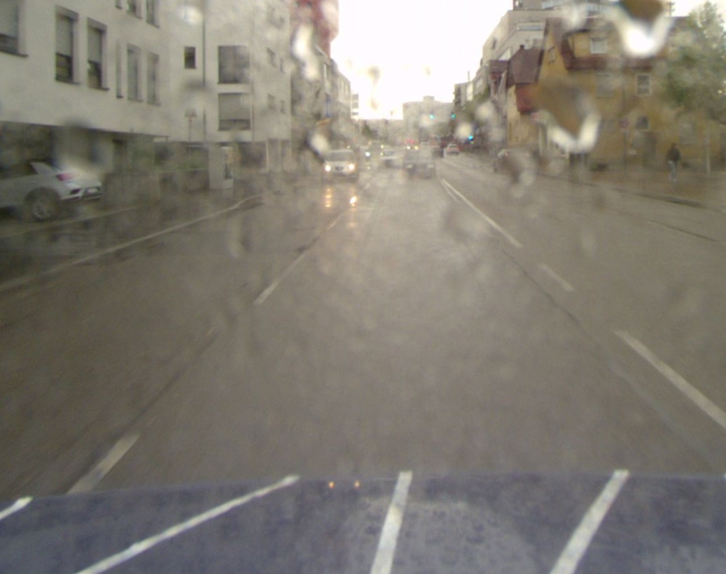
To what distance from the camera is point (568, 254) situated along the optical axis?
31.4 ft

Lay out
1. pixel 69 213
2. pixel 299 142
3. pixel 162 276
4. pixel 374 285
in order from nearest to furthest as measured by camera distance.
1. pixel 374 285
2. pixel 162 276
3. pixel 69 213
4. pixel 299 142

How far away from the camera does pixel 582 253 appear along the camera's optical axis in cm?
968

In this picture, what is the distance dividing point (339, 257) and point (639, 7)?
1656 inches

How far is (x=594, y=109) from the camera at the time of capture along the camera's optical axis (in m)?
39.7

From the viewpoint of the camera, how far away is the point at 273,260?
9947 mm

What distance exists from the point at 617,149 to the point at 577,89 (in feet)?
15.6

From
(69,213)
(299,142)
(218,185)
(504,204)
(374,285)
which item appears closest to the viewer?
(374,285)

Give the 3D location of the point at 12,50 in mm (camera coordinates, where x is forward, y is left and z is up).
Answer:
(13598, 7576, 5122)

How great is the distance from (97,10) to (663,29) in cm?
3647

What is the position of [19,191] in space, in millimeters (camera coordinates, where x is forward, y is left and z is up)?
(15143, 7880, 2278)

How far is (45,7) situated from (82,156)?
535cm

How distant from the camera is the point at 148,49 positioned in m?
21.2

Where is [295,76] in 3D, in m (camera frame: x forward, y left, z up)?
(47.59, 5.25, 16.15)

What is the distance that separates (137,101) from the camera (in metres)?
21.1

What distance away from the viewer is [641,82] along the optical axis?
129 ft

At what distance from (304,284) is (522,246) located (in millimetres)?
4013

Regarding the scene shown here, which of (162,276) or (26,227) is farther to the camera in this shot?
(26,227)

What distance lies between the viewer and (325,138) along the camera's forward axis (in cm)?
4908

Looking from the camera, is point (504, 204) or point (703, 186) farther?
point (703, 186)

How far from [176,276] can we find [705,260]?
24.8ft

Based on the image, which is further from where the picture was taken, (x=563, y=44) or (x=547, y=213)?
(x=563, y=44)

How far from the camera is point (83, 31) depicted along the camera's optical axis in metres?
15.9
